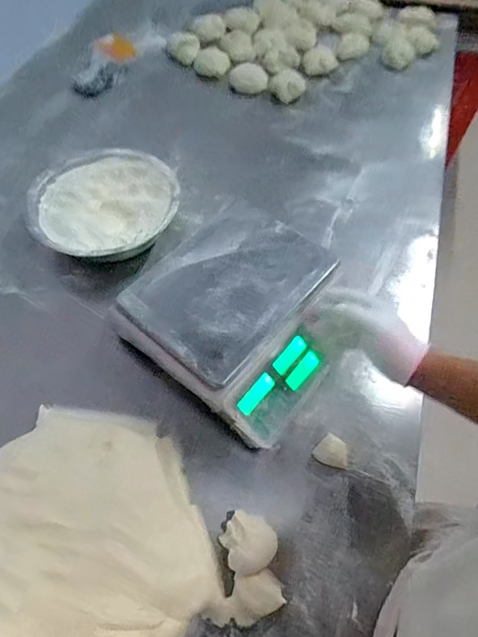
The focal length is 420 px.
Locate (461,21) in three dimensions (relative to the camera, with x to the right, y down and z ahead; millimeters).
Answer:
(784, -1045, 1461)

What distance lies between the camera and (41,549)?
510 mm

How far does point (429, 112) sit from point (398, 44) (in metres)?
0.369

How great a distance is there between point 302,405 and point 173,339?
22.5 centimetres

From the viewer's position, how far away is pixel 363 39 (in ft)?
4.449

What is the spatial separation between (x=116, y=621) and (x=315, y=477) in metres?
0.312

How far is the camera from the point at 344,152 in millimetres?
1176

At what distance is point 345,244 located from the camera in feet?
2.682

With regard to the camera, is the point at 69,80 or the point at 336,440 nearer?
the point at 336,440

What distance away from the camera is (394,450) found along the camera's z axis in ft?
2.091

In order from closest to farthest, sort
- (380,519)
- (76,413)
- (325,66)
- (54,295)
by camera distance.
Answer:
(380,519), (76,413), (54,295), (325,66)

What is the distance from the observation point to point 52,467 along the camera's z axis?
22.68 inches

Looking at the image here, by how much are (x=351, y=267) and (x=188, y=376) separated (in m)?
0.385

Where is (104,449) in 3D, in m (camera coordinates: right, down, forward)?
(-0.192, 0.187, 0.591)

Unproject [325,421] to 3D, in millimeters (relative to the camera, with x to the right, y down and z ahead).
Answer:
(136, 164, 657)

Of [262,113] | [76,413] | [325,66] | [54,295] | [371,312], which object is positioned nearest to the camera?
[371,312]

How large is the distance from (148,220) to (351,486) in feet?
1.933

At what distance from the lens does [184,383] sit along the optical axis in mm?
618

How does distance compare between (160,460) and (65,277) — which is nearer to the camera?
(160,460)

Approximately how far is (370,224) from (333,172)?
15.8 cm

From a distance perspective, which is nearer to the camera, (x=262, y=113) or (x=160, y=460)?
(x=160, y=460)

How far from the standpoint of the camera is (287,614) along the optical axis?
20.93 inches

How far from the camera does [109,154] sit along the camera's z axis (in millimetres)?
916
